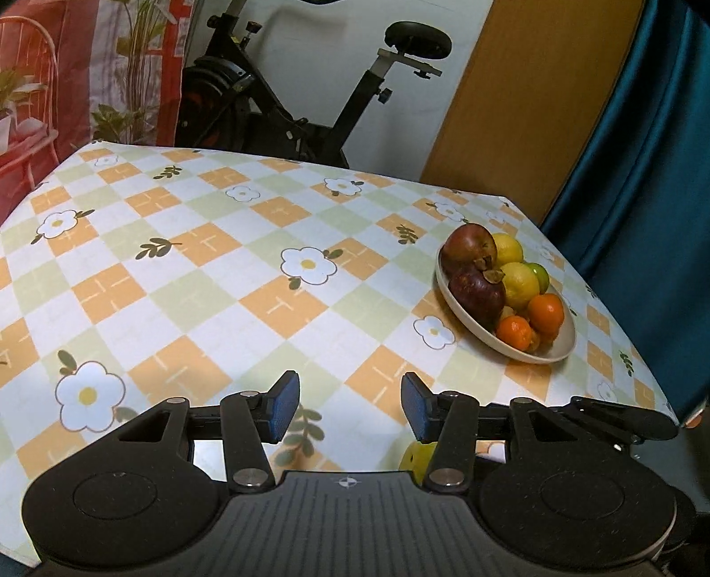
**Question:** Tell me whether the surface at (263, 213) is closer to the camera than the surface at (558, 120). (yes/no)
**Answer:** Yes.

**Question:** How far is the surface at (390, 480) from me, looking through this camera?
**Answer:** ~5.9 cm.

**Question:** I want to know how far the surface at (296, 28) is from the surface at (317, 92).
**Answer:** ~31.4 cm.

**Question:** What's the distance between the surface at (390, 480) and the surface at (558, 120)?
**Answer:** ~78.2 cm.

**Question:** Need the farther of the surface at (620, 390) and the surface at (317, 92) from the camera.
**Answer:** The surface at (317, 92).

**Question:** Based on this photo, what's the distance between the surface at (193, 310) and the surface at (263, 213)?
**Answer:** ~16.6 cm.

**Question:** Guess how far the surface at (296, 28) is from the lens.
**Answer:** ~104.2 cm.

